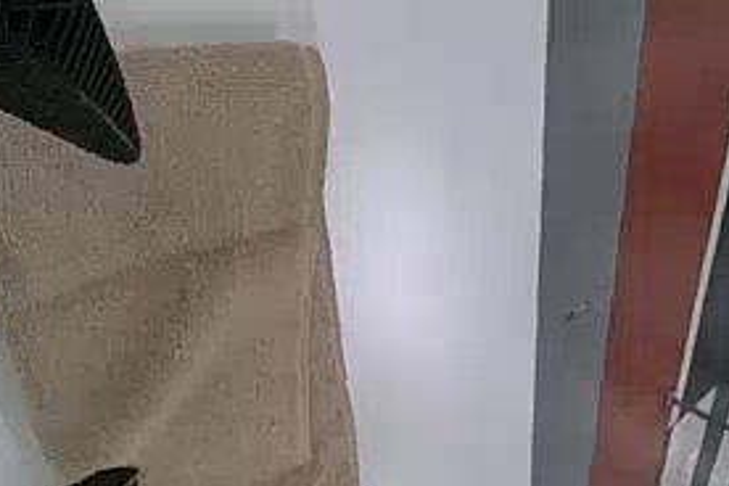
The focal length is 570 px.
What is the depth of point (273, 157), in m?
0.292
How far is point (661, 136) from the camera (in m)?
2.142
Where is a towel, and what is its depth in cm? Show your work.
Location: (154, 257)
Opposite edges: (11, 349), (323, 251)
Span in the image = sqrt((323 - 11)^2 + (349 - 251)^2) = 327 px
True span ≈ 16.6 cm
Depth = focal length * true span / span in the image = 570 * 16.6 / 327 = 28.9 cm
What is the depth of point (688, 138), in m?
2.268
